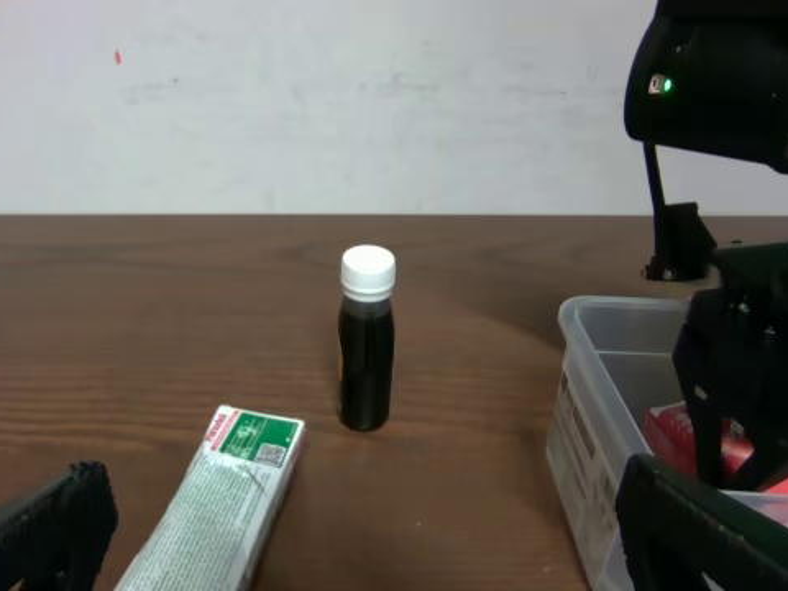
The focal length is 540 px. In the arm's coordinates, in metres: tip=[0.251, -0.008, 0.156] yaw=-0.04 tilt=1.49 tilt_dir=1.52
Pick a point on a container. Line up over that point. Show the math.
Container: at (366, 342)
Where the gripper would land: below the image
Offset right in the image ≈ 0.013 m
Offset up in the image ≈ 0.182 m
Image right, in the arm's axes = (cos(yaw), sin(yaw)) = (cos(-0.04), sin(-0.04)) = (0.999, -0.040)
Image up, in the arm's axes = (-sin(yaw), cos(yaw)) = (0.040, 0.999)
Move = offset right * image right + offset up * image up = 0.013 * (0.999, -0.040) + 0.182 * (0.040, 0.999) = (0.020, 0.181) m
Target = tip + move = (0.251, -0.008) + (0.020, 0.181) = (0.271, 0.173) m
Length of the move = sqrt(0.020^2 + 0.181^2) = 0.182 m
Already lined up (within 0.02 m)? 0.182 >= 0.02, so no
